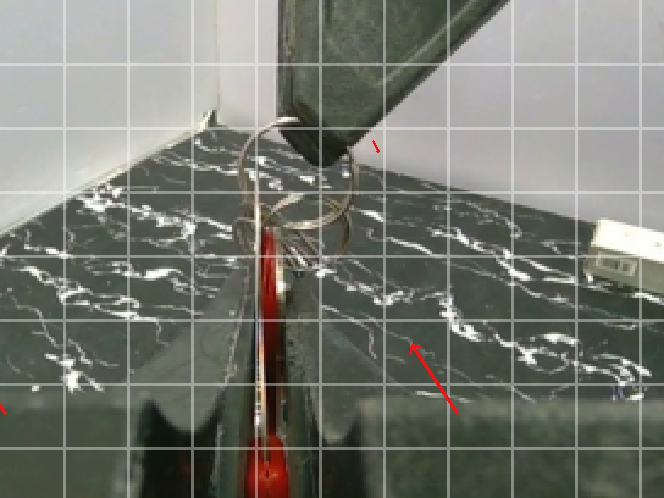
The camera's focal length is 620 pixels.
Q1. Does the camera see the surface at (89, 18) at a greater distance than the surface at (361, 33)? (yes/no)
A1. Yes.

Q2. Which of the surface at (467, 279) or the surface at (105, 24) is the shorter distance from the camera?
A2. The surface at (467, 279) is closer to the camera.

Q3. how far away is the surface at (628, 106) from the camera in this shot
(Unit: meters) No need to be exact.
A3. The surface at (628, 106) sits about 0.66 m away.

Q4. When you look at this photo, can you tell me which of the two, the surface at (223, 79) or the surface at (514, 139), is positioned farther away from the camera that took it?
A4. My answer is the surface at (223, 79).

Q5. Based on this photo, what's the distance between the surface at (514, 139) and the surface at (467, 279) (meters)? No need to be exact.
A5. It's about 0.23 m.

